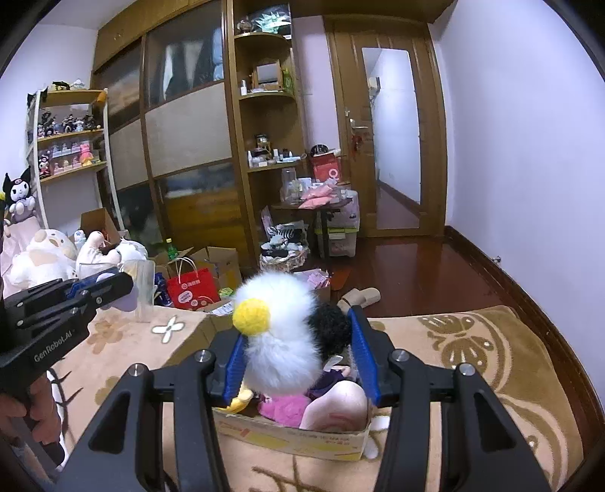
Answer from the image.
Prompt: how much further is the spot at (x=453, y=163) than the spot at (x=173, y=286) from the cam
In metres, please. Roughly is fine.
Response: Approx. 0.6 metres

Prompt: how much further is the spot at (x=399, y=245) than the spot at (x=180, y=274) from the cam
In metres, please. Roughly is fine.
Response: Approx. 0.9 metres

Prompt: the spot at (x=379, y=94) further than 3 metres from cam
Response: No

